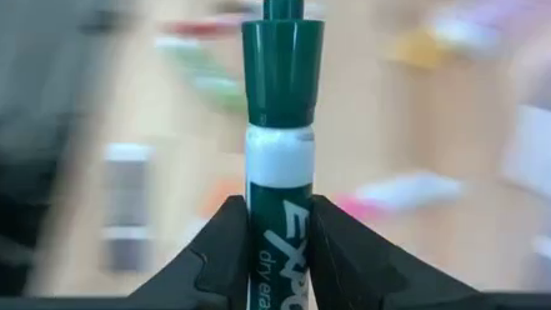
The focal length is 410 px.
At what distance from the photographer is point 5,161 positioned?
440 millimetres

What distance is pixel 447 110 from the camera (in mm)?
300

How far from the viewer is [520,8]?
312 mm

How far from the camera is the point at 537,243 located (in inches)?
9.89

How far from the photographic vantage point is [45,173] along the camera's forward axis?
1.374ft

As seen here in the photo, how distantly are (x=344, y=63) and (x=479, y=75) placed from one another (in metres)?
0.100

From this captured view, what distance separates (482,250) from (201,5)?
0.356 metres

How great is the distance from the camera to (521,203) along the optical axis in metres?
0.262

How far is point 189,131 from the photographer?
14.86 inches

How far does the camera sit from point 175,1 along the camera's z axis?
46.2cm

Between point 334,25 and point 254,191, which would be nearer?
point 254,191

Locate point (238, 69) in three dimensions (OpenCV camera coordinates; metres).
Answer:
(-0.037, -0.082, 0.386)

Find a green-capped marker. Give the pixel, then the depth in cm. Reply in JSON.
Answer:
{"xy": [281, 150], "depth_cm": 8.9}

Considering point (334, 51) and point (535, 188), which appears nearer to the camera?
point (535, 188)

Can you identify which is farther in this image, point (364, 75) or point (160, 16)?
point (160, 16)

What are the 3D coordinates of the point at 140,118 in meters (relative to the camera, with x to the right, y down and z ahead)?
(-0.140, -0.038, 0.406)

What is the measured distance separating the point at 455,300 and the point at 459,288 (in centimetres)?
2.1

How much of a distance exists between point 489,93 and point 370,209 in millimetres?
117
